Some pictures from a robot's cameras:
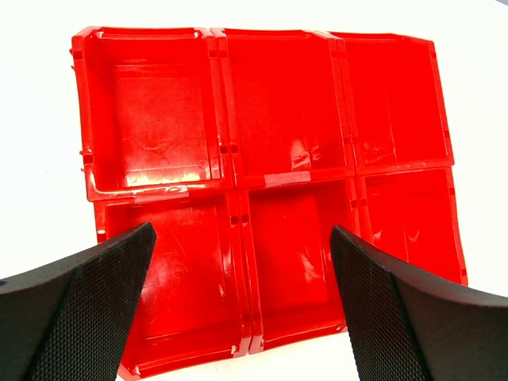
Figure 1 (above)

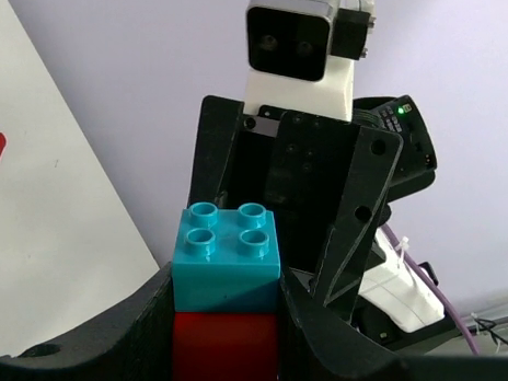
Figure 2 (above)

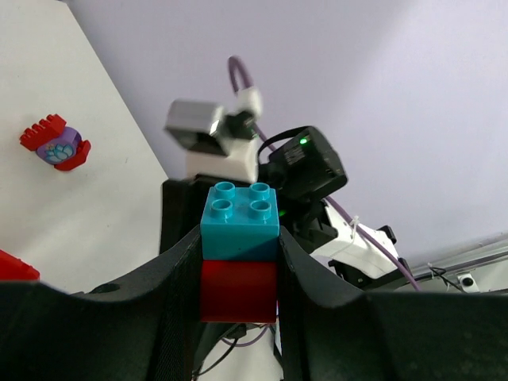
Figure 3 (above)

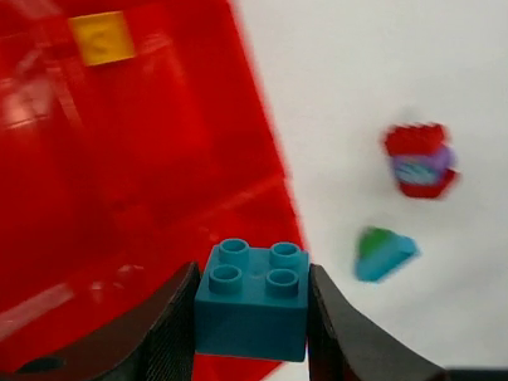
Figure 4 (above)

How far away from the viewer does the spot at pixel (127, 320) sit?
Somewhere near 98mm.
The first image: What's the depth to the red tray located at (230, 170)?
Roughly 275mm from the viewpoint.
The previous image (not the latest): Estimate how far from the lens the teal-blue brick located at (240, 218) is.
125mm or so.
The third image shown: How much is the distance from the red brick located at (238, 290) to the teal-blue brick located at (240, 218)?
Roughly 28mm.
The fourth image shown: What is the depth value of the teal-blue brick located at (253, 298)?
The depth is 130mm.
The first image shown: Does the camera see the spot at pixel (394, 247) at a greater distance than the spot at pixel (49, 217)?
yes
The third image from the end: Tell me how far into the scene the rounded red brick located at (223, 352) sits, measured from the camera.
The depth is 119mm.
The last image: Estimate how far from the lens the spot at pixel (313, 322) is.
Around 113mm.
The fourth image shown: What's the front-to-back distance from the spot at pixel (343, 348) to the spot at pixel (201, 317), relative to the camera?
Depth difference is 47mm.
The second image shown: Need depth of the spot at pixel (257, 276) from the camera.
Looks like 122mm.
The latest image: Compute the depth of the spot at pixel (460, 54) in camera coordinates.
Maybe 598mm.
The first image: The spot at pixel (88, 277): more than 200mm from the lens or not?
no
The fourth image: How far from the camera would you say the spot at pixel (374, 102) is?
Close to 516mm.
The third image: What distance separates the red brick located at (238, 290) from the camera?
The camera is 119mm from the red brick located at (238, 290).
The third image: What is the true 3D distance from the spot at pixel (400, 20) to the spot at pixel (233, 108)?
Close to 409mm.
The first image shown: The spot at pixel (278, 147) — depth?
About 367mm from the camera.
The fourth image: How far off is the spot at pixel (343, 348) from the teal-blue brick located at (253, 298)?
Somewhere around 50mm.
